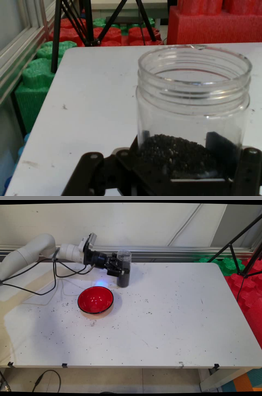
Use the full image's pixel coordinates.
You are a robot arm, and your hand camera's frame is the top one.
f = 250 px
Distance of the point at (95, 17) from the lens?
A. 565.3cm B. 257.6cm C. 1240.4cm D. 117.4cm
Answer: D
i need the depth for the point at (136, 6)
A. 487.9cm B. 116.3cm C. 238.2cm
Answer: B
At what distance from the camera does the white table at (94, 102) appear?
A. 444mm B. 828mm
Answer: A
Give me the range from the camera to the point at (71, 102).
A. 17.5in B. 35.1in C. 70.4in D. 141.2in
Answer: A
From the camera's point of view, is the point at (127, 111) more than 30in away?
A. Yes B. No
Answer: B
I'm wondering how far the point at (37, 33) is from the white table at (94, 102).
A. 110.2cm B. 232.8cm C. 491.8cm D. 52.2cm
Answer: D
